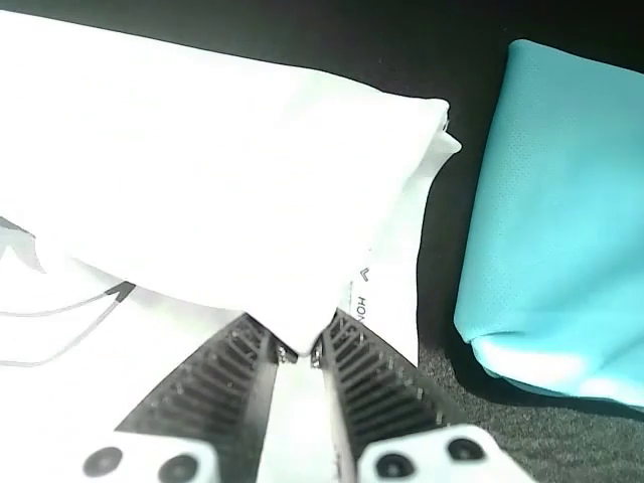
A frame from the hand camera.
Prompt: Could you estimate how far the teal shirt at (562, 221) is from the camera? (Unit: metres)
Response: I'd estimate 0.183 m.

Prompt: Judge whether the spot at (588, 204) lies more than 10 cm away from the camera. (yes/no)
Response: yes

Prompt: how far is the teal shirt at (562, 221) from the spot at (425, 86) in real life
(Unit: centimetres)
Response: They're about 8.2 cm apart.

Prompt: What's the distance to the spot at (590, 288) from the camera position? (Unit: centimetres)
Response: That's 18.1 cm.

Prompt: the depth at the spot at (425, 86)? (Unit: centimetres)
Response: I'd estimate 20.5 cm.

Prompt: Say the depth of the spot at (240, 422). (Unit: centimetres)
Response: Its depth is about 8.8 cm.

